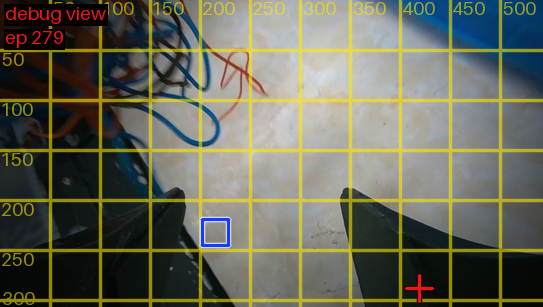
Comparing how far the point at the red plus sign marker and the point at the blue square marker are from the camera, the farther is the point at the blue square marker.
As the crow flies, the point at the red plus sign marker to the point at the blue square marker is 19.3 cm.
